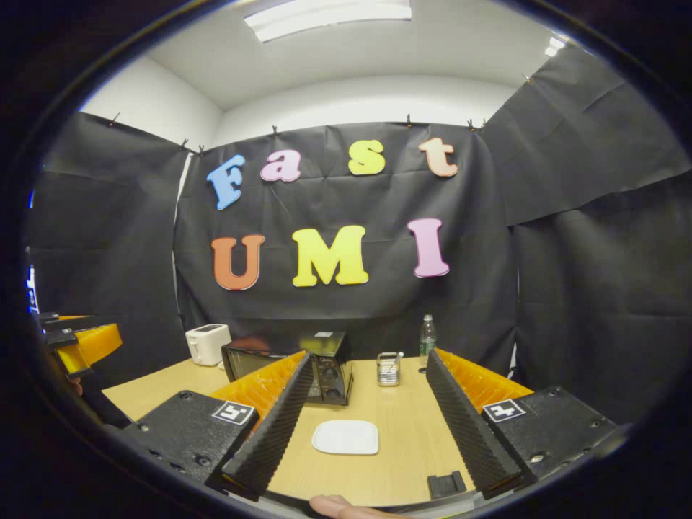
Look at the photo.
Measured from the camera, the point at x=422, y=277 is 99 centimetres away.
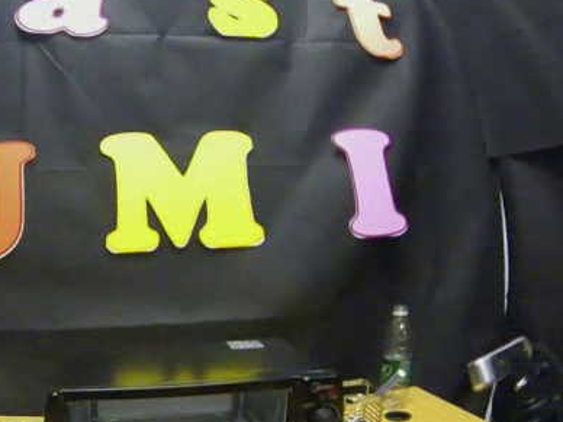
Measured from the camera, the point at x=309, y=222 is 106 centimetres away.
